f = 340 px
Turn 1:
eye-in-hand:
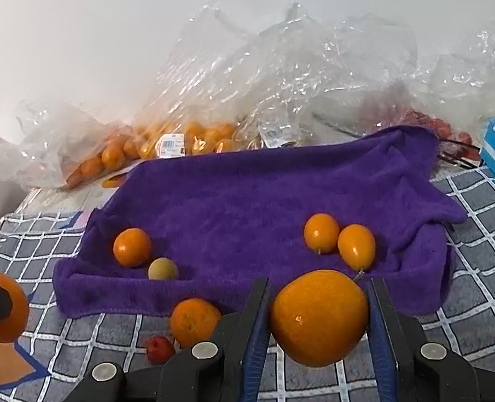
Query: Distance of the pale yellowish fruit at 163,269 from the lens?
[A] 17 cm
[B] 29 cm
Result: [B] 29 cm
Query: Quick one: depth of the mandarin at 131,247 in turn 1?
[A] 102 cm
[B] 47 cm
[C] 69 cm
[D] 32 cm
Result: [D] 32 cm
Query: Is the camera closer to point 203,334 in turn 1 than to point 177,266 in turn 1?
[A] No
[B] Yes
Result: [B] Yes
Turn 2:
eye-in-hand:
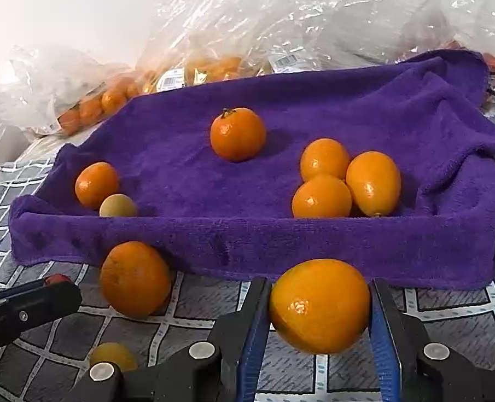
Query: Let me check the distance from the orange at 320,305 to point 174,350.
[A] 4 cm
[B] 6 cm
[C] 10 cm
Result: [C] 10 cm
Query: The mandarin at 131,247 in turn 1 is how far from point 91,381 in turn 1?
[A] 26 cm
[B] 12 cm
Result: [A] 26 cm
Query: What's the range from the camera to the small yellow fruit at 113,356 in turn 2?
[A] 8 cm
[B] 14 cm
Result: [B] 14 cm
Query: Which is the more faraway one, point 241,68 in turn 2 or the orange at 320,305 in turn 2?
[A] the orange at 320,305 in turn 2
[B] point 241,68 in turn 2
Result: [B] point 241,68 in turn 2
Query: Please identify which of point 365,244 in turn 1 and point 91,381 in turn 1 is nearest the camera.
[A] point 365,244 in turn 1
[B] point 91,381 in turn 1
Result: [B] point 91,381 in turn 1
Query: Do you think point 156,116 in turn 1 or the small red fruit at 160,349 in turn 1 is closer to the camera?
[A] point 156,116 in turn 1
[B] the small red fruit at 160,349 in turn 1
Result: [B] the small red fruit at 160,349 in turn 1
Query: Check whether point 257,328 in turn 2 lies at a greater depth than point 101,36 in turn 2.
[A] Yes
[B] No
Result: [B] No
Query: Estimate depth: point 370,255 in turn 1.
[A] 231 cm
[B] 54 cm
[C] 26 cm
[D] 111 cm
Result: [C] 26 cm
